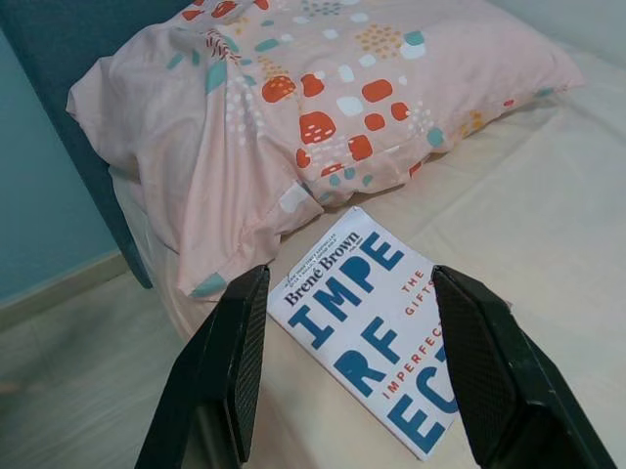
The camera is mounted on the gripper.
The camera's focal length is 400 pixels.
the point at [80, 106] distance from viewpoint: 19.9 in
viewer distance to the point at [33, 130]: 23.9 in
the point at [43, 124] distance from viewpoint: 24.0 in
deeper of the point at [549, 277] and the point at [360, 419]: the point at [549, 277]
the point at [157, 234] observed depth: 17.3 in
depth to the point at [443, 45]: 18.9 in
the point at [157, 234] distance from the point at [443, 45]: 15.9 in
